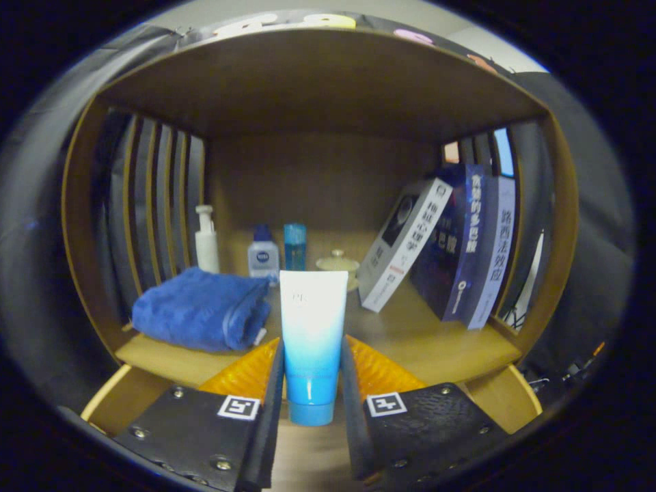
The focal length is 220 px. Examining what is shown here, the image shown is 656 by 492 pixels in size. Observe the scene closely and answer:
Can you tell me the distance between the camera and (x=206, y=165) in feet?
1.358

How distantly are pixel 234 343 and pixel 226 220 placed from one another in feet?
1.124

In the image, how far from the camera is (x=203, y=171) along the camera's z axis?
40.5 centimetres

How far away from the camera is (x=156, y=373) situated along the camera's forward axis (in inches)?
5.92

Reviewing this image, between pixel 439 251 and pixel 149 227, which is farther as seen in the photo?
pixel 439 251

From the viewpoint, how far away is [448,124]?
0.303 metres

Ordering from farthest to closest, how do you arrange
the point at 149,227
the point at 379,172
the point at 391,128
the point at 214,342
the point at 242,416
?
the point at 379,172 → the point at 391,128 → the point at 149,227 → the point at 214,342 → the point at 242,416

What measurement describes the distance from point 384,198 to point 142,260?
0.478 meters

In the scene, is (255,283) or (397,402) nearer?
(397,402)

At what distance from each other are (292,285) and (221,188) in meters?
0.423

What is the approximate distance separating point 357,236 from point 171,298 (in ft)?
1.266

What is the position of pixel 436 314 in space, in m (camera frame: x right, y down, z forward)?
(0.181, 0.127, 0.324)

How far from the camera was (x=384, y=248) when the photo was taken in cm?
39.7

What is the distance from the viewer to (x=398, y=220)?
397 mm

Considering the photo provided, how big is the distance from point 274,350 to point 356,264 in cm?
31.0

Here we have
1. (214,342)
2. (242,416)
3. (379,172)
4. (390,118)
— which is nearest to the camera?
(242,416)

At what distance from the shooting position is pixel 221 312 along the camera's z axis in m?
0.214

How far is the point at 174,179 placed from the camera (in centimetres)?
31.2

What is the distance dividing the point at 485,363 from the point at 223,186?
0.594m

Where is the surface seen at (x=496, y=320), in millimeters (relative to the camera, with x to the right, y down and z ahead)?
(268, 128, 258)

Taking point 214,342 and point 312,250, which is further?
point 312,250

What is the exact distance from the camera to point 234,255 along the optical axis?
47.8cm

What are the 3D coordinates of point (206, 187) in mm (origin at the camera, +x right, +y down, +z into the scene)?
(-264, -151, 426)
